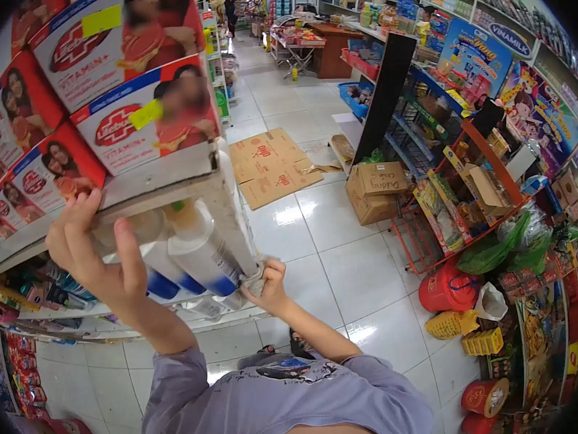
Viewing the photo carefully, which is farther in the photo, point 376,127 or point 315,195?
point 315,195

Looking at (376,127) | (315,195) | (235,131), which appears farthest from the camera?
(235,131)

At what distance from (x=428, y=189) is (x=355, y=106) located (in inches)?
26.03

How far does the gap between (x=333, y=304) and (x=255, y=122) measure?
1752 mm

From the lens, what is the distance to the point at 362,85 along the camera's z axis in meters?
1.366

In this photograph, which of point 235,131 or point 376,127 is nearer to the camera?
point 376,127

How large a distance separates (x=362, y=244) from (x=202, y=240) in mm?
1370

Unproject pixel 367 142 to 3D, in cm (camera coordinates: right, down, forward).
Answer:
(51.0, -48.4, 131.3)

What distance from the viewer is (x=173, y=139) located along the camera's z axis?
0.401 feet

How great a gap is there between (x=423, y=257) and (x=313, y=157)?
1161 mm

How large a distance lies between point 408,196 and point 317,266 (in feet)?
2.699

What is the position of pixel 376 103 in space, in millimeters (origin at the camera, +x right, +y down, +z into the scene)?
(495, -640, 1057)

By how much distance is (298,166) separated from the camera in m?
1.730

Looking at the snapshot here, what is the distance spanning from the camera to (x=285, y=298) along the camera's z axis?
38.0 cm

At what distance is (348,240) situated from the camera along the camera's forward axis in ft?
4.742

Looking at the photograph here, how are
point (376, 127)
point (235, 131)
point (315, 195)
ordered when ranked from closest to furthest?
point (376, 127) < point (315, 195) < point (235, 131)

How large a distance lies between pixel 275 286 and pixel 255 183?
1.386 metres

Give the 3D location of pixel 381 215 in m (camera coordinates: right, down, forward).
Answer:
(0.638, -0.009, 1.440)

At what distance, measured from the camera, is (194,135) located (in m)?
0.129

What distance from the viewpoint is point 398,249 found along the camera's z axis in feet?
4.586

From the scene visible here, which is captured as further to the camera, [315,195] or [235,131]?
[235,131]

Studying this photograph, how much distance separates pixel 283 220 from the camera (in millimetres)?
1530

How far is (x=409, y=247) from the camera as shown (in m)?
1.404
